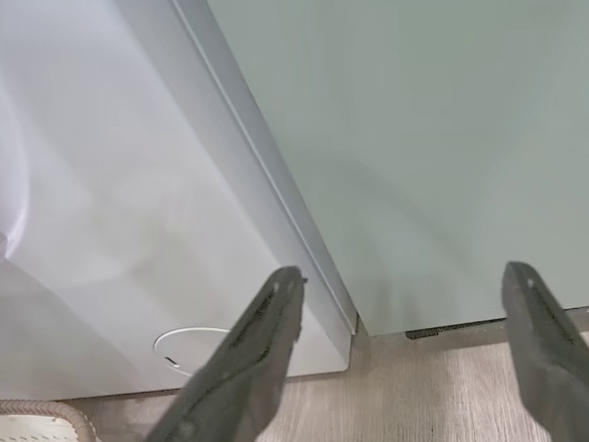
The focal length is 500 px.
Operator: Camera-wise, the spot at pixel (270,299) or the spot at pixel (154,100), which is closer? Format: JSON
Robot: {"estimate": "spot at pixel (270,299)"}
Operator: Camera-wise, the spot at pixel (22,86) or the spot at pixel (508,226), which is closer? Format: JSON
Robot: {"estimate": "spot at pixel (22,86)"}
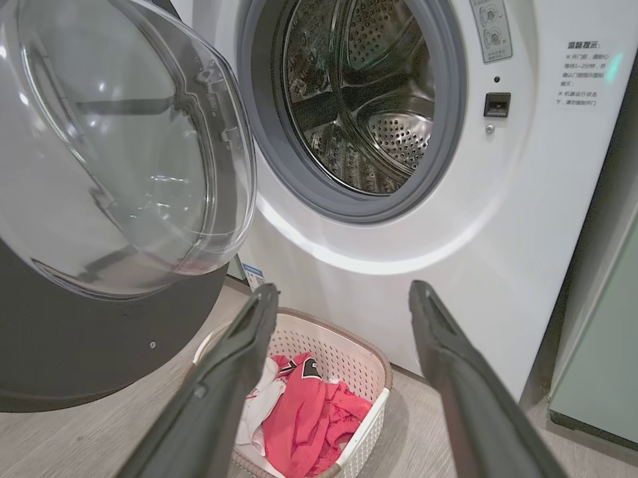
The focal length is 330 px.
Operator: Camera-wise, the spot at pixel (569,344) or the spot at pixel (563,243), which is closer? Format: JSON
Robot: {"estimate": "spot at pixel (563,243)"}
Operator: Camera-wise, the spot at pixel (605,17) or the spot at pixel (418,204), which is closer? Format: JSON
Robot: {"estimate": "spot at pixel (605,17)"}
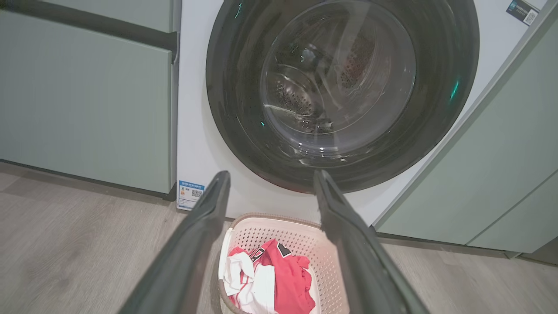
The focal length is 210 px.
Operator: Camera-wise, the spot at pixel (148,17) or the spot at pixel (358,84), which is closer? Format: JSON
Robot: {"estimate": "spot at pixel (148,17)"}
